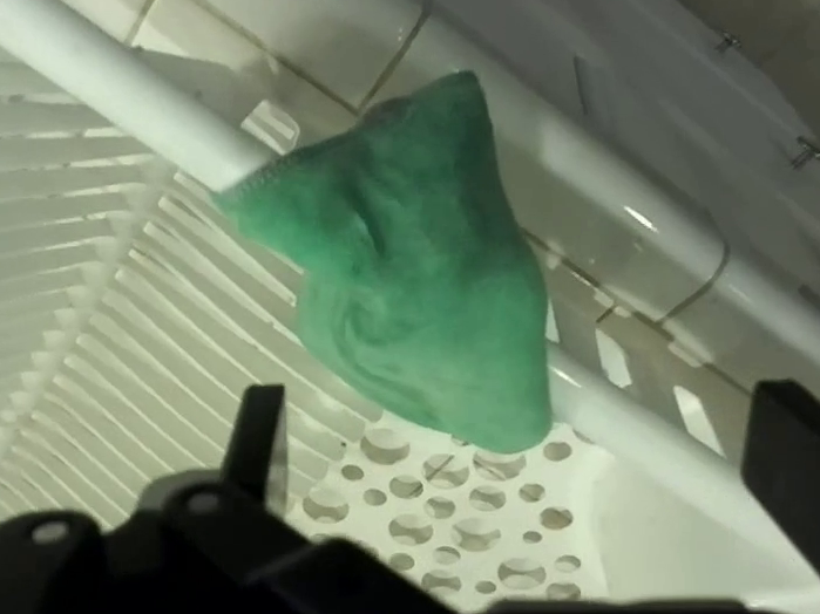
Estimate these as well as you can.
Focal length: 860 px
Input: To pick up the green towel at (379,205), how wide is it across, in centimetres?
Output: Looks like 7.1 cm.
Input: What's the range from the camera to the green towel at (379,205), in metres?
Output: About 0.228 m.
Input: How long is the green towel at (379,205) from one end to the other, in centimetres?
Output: I'd say 10.4 cm.
